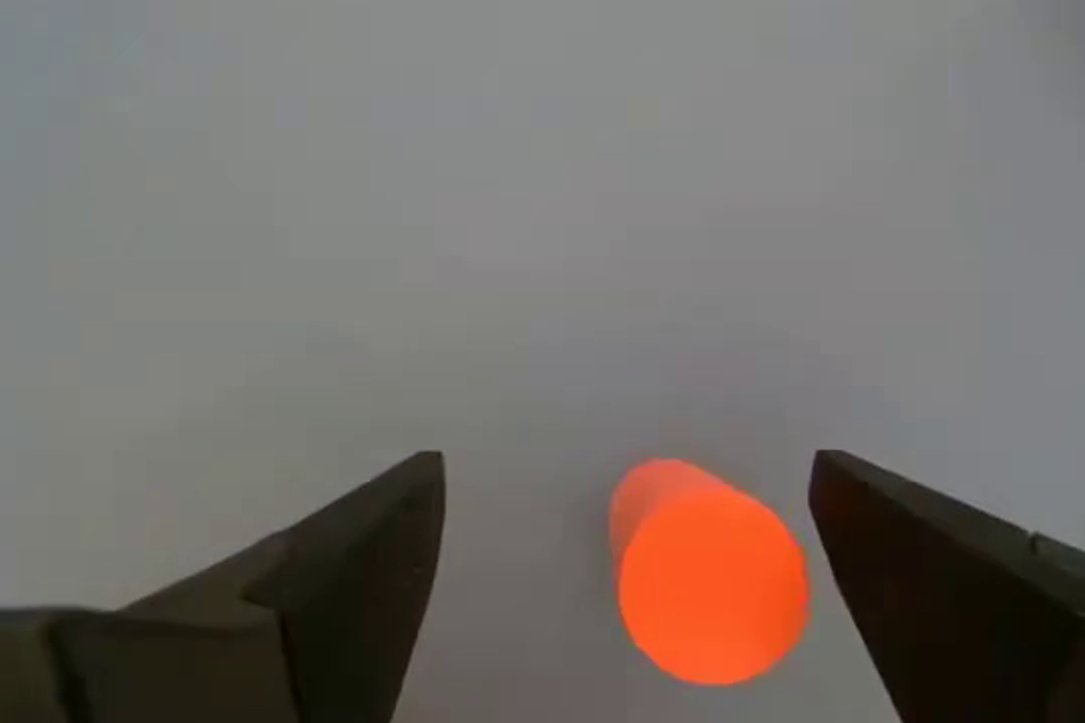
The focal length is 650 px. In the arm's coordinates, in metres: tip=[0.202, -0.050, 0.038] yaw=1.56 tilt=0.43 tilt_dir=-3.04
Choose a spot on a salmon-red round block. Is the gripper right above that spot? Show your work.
Salmon-red round block: at (710, 573)
Spot straight below the gripper: (620, 455)
Error right in the image ≈ 0.010 m
Error up in the image ≈ -0.012 m
Image right, in the arm's axes = (cos(yaw), sin(yaw)) = (cos(1.56), sin(1.56)) = (0.011, 1.000)
Image up, in the arm's axes = (-sin(yaw), cos(yaw)) = (-1.000, 0.011)
Move = error right * image right + error up * image up = 0.010 * (0.011, 1.000) + (-0.012) * (-1.000, 0.011) = (0.012, 0.010) m
New position = tip + move = (0.202, -0.050) + (0.012, 0.010) = (0.214, -0.040) m
Length of the move = sqrt(0.012^2 + 0.010^2) = 0.016 m
Lined up (within 0.02 m)? 0.016 < 0.02, so yes
